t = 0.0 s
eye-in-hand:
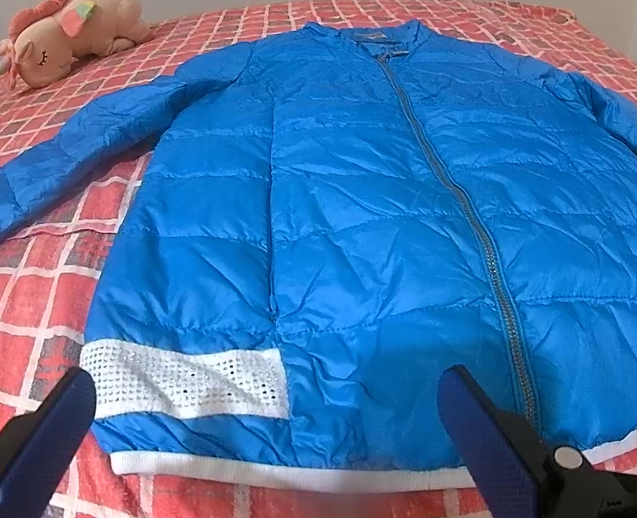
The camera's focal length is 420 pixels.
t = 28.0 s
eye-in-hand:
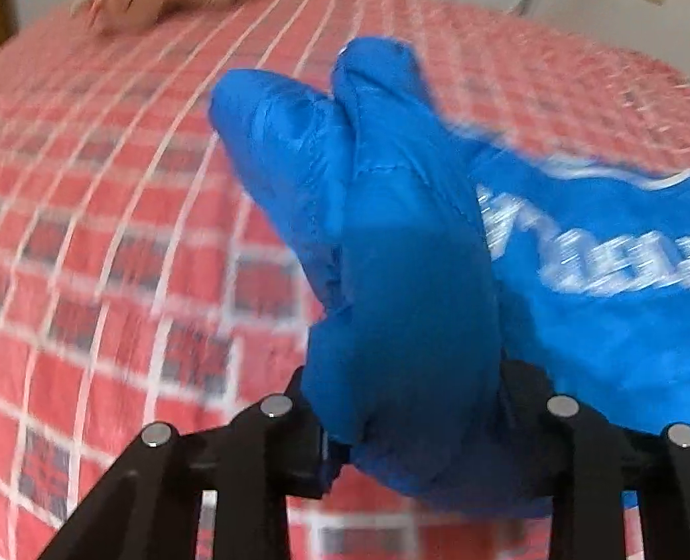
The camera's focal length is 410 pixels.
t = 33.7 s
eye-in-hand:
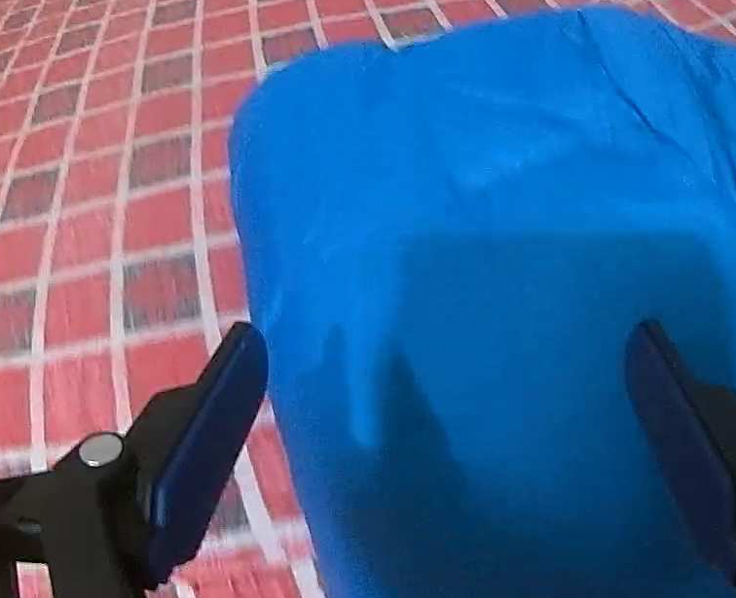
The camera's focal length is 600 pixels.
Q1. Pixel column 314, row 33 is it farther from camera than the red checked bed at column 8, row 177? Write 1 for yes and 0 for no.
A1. 1

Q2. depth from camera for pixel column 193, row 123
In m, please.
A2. roughly 0.363 meters

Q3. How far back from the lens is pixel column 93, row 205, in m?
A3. roughly 0.326 meters

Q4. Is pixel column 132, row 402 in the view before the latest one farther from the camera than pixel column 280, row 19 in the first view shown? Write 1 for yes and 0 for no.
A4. 0

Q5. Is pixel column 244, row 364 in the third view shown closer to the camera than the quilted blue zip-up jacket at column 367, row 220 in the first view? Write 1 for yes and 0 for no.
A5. 1

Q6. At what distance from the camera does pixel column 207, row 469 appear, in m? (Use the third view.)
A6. roughly 0.089 meters

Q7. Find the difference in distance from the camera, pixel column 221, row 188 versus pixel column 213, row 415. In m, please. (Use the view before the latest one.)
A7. roughly 0.091 meters

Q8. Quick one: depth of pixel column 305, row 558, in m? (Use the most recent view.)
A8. roughly 0.210 meters

